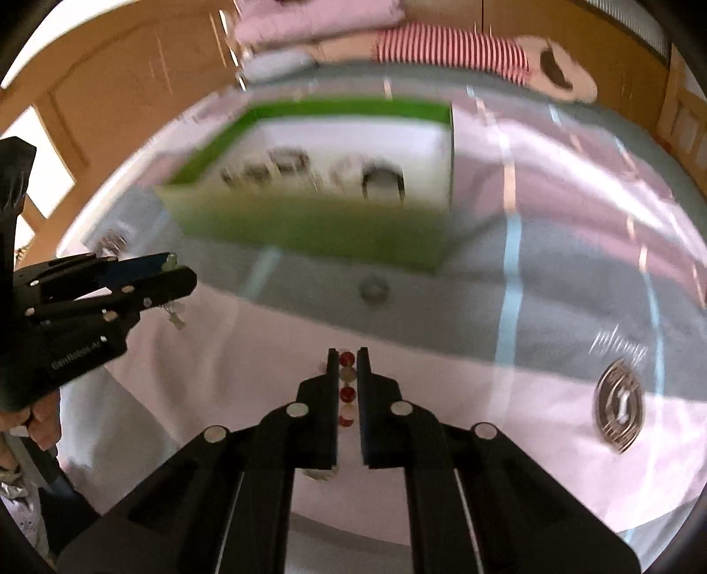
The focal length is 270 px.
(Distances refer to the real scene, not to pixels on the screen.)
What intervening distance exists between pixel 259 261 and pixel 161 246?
15.4cm

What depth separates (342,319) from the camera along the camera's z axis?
7.81 inches

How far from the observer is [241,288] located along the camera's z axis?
22.5 cm

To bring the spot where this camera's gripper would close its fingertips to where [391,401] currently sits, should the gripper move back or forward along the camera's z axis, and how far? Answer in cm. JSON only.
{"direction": "back", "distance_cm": 4.4}

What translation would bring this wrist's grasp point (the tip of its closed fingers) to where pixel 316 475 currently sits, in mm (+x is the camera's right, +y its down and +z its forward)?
(-21, 78, 8)

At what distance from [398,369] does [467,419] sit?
5.8 centimetres

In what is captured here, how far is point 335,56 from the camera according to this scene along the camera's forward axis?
2.218 feet

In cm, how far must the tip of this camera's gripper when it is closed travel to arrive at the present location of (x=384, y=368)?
5.4

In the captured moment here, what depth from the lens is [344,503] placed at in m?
0.127

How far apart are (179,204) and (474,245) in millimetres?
283

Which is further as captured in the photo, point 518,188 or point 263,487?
point 518,188

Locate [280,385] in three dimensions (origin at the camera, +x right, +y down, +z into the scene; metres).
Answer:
(-0.047, 0.067, 0.176)

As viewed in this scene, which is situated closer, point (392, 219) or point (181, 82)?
point (392, 219)

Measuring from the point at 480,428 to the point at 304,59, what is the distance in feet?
3.268

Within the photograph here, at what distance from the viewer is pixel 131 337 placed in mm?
207

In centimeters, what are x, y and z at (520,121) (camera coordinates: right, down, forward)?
(32.1, -31.2, 36.4)

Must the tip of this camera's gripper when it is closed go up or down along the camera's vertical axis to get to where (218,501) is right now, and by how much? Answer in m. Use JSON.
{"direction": "down", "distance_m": 0.017}

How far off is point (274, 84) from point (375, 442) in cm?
87.8

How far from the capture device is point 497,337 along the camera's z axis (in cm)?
17.4

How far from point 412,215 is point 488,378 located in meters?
0.120

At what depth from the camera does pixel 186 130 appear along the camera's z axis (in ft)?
1.694

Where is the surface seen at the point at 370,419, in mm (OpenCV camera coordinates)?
(7, 40, 77)

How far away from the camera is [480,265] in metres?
0.208

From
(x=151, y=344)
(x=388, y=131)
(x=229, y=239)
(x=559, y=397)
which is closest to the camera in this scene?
(x=559, y=397)

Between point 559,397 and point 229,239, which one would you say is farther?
point 229,239

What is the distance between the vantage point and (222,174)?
0.302m

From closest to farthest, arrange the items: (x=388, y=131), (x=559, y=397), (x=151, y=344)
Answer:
1. (x=559, y=397)
2. (x=151, y=344)
3. (x=388, y=131)
